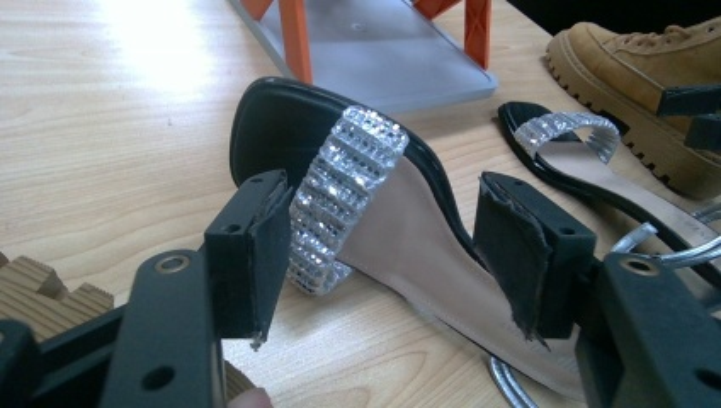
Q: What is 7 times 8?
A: 7 times 8 is 56.
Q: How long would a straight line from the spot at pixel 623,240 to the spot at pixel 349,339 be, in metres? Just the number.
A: 0.231
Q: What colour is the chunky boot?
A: The chunky boot is tan.
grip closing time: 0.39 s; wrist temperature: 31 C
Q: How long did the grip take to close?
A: The grip took 0.39 s to close.
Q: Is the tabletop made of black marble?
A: No, it's light wood-look.
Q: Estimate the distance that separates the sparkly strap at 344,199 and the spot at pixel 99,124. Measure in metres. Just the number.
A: 0.184
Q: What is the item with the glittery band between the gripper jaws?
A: It is a sandal with a sparkly strap.
